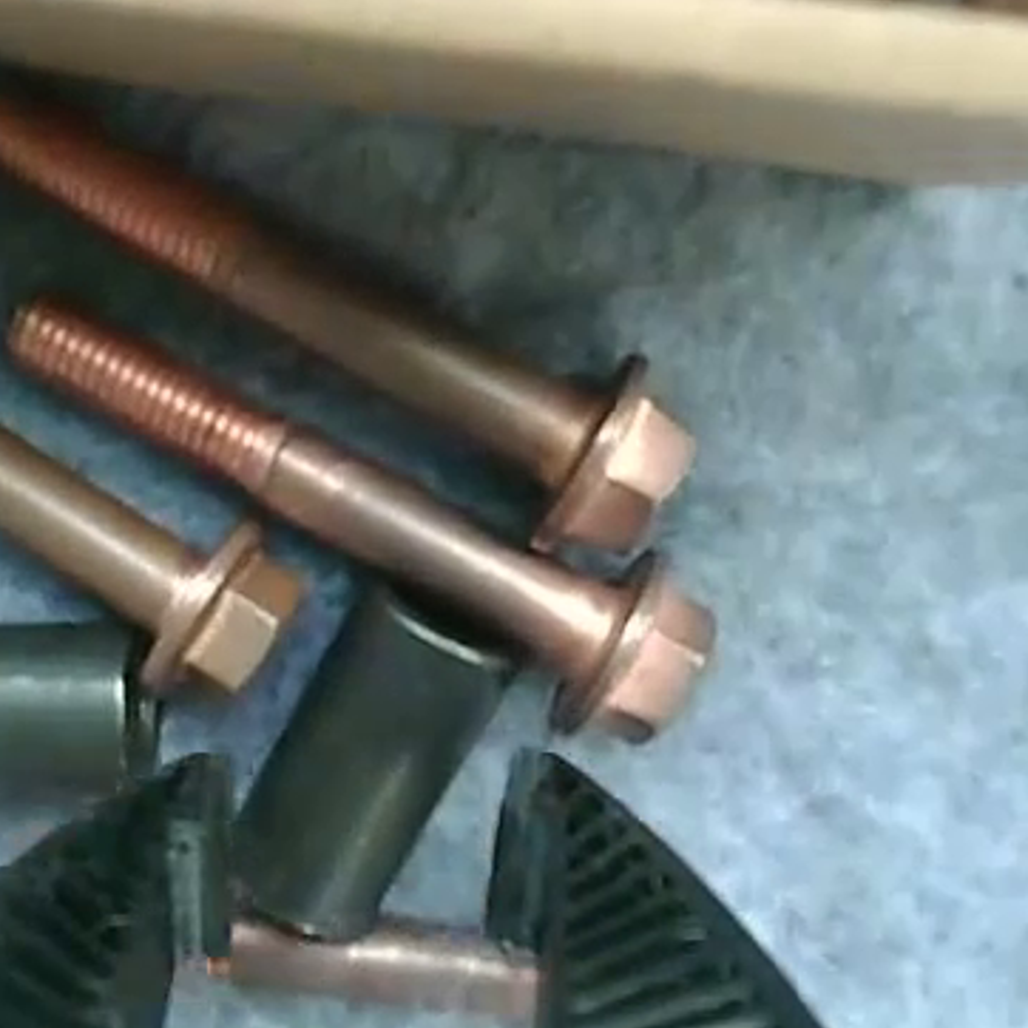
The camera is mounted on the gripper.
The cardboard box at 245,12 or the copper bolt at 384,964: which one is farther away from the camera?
The copper bolt
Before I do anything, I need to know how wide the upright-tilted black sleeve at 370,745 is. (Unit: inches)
Around 0.7 in
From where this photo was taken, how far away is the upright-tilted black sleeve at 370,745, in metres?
Around 0.124 m
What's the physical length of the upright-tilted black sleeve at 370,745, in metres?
Around 0.036 m
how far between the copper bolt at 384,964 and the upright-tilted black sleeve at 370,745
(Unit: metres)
Around 0.027 m
